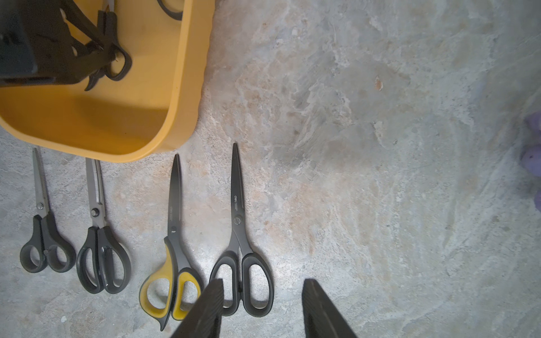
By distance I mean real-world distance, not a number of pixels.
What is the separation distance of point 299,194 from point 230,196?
0.075 meters

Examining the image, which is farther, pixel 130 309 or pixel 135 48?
pixel 130 309

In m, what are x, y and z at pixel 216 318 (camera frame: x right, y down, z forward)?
(-0.019, 0.055, 0.081)

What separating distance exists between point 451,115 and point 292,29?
171 mm

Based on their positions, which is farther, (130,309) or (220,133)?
(130,309)

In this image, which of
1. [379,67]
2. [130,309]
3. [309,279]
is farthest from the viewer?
[130,309]

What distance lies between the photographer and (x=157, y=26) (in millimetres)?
196

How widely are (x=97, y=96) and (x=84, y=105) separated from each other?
0.018 metres

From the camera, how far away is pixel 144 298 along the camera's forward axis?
212mm

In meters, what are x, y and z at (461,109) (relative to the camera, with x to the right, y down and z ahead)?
(0.189, -0.061, 0.179)

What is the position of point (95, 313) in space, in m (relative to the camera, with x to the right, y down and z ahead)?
(-0.210, 0.158, 0.239)

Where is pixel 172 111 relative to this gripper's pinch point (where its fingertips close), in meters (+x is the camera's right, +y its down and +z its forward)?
(-0.066, -0.097, 0.042)

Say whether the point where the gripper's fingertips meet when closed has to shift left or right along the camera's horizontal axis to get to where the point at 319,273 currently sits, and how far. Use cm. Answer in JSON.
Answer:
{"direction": "right", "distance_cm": 6.2}

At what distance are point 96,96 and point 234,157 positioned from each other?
167mm

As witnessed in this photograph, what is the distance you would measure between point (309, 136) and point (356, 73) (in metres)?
0.072

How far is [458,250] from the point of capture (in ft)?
0.626

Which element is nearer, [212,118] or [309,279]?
[309,279]

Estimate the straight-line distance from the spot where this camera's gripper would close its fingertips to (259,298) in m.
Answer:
0.142

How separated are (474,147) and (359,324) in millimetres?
203

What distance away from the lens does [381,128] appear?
0.187m

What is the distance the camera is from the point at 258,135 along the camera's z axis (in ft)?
0.654

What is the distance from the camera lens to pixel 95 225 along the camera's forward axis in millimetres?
224

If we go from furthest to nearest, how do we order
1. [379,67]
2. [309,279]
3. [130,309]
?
[130,309]
[379,67]
[309,279]

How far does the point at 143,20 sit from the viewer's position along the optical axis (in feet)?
0.646

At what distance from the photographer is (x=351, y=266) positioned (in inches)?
7.96

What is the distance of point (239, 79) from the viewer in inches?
7.70

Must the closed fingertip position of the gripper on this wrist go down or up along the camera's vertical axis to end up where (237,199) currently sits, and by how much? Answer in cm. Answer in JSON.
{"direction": "up", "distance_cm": 3.0}
